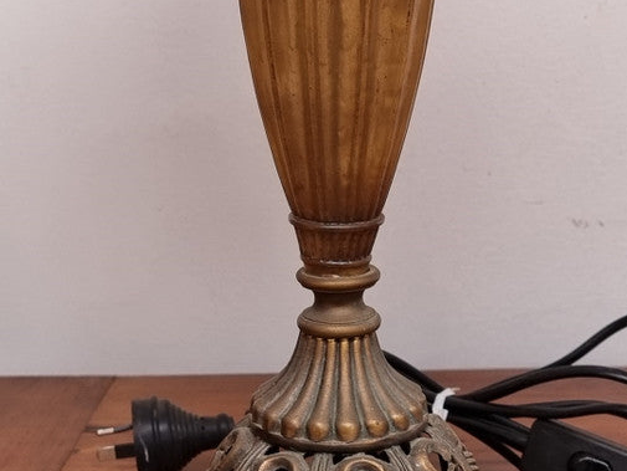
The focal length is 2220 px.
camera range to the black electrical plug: 0.999 m.
